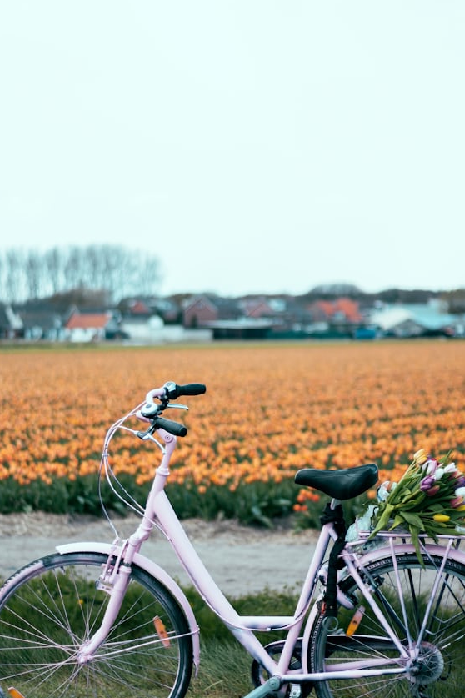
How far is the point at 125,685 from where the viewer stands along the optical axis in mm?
4288

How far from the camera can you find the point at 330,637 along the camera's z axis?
3.98 m

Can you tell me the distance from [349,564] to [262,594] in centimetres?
258

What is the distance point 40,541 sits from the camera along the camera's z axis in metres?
8.99

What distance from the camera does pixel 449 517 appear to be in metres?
3.84

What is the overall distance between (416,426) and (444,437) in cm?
207

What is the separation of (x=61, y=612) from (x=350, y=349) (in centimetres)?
7180

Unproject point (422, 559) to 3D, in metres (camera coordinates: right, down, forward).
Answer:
(0.71, 0.79, 3.85)

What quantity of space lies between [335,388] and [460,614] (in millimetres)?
25267

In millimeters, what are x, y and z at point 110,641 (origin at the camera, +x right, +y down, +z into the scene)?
(-512, 1226, 4296)

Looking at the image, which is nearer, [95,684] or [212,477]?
[95,684]

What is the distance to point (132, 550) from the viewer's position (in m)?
4.10

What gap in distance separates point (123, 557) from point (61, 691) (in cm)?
70

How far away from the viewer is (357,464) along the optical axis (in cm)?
1223

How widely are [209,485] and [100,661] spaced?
6.44 metres

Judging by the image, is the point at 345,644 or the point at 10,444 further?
the point at 10,444

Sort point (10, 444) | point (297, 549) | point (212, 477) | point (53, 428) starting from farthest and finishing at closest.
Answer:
1. point (53, 428)
2. point (10, 444)
3. point (212, 477)
4. point (297, 549)

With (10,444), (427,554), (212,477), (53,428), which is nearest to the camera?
(427,554)

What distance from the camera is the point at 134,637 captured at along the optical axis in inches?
174

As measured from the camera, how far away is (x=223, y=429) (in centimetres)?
1662

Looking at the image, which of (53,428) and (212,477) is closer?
(212,477)

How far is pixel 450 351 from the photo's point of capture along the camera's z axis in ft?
215

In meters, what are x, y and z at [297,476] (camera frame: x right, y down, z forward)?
(0.25, 0.49, 3.98)
